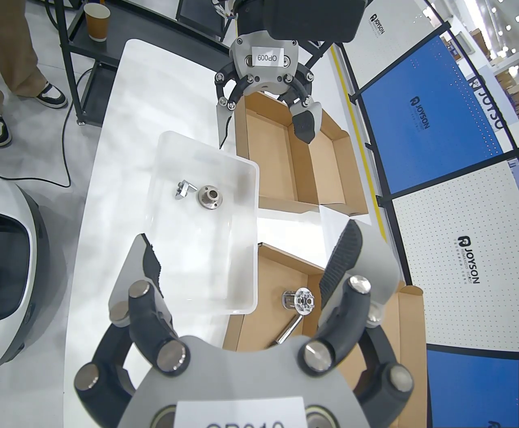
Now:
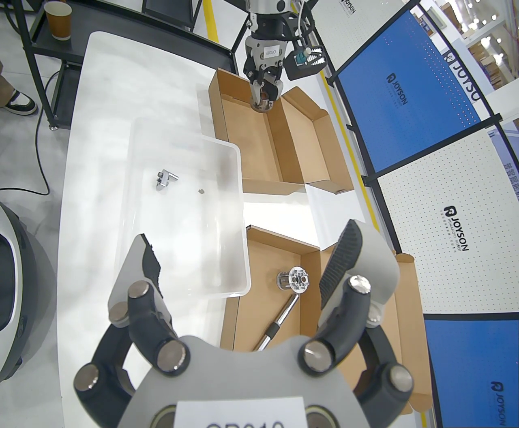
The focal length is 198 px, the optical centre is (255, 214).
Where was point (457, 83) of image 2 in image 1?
[480, 110]
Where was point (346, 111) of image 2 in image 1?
[366, 129]
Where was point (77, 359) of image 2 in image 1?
[81, 357]
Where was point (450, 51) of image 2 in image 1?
[476, 77]
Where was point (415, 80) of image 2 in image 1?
[439, 104]
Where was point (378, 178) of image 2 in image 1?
[393, 200]
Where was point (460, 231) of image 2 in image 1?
[472, 262]
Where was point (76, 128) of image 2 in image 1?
[107, 131]
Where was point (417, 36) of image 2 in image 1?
[444, 60]
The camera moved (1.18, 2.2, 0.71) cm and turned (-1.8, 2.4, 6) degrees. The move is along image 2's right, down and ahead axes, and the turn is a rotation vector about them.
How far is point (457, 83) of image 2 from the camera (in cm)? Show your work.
Same point in image 1: (480, 110)
Lens distortion: too large to triangulate
Depth ≈ 142.7 cm
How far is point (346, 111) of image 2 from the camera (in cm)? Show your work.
Same point in image 1: (366, 129)
Lens distortion: small
With the camera's turn undone = (366, 129) rotated by (1.8, -2.4, -6) degrees = (347, 113)
Parallax in y = 113 − 111 = 2 px, too small to triangulate
Depth ≈ 221.9 cm
